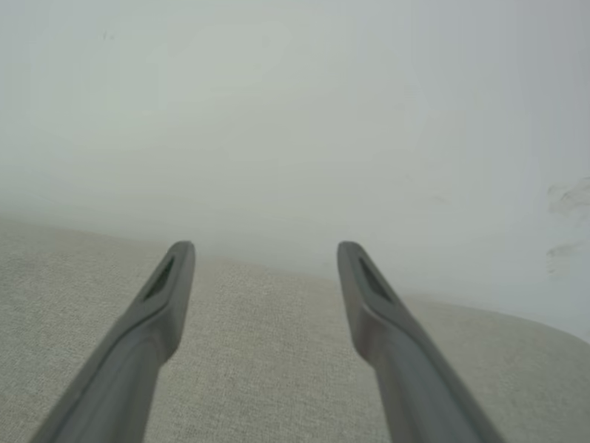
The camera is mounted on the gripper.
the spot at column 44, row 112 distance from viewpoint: 616 mm
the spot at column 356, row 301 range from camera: 90 mm
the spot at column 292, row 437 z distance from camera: 266 mm
